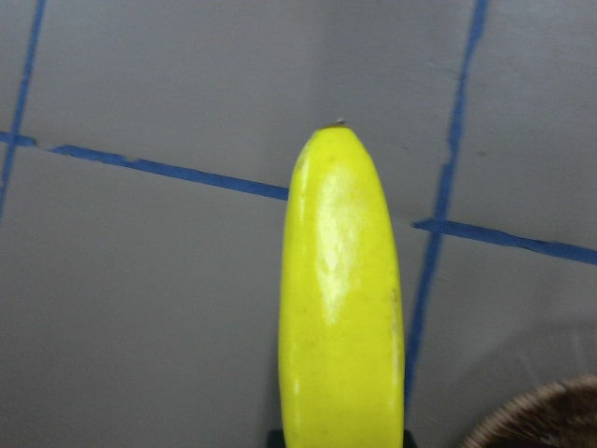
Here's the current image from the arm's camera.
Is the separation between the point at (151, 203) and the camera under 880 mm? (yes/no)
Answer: Yes.
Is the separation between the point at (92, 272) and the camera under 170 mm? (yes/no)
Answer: No.
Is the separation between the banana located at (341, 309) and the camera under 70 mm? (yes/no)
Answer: No.
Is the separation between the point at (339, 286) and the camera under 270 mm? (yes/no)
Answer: Yes.
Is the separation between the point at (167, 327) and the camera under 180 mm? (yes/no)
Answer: No.
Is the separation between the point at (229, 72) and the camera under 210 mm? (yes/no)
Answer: No.
